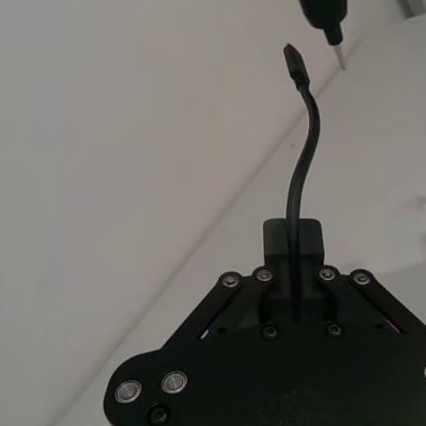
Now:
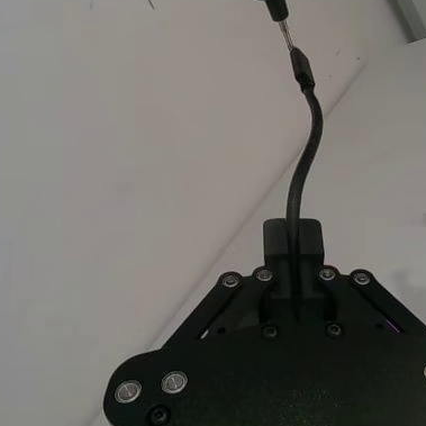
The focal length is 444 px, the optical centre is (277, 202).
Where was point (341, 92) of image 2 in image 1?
[334, 70]
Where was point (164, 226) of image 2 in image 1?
[150, 204]
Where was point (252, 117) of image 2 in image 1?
[243, 92]
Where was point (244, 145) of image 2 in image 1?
[234, 121]
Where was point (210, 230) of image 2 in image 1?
[198, 209]
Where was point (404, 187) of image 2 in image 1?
[399, 168]
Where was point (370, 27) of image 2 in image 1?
[367, 1]
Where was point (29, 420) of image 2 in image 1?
[7, 404]
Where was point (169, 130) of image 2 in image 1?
[155, 104]
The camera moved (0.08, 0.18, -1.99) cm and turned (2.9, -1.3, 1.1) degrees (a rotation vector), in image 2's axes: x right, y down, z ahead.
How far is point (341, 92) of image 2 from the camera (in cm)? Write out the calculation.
Same point in image 1: (334, 70)
Lens distortion: small
Without the rotation = (334, 70) rotated by (-2.9, 1.3, -1.1) degrees = (341, 93)
Parallax in y = 93 - 92 = 1 px, too small to triangulate
Estimated depth: about 89.3 cm
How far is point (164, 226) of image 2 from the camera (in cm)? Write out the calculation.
Same point in image 1: (150, 204)
Lens distortion: small
Without the rotation = (150, 204) rotated by (-2.9, 1.3, -1.1) degrees = (161, 229)
Parallax in x = 161 - 164 = -3 px, too small to triangulate
Estimated depth: about 56.8 cm
